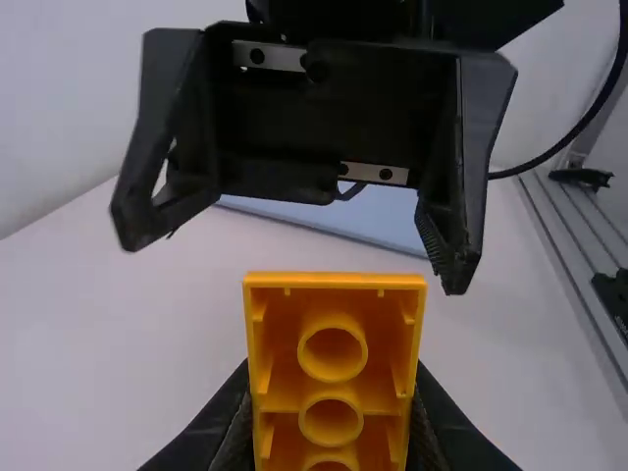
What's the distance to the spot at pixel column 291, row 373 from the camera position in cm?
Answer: 7.9 centimetres
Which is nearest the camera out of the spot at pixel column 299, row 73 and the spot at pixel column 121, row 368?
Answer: the spot at pixel column 299, row 73
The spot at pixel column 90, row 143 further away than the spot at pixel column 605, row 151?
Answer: nope
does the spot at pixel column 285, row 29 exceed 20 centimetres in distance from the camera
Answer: nope
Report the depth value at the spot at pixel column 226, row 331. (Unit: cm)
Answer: 37.0 centimetres
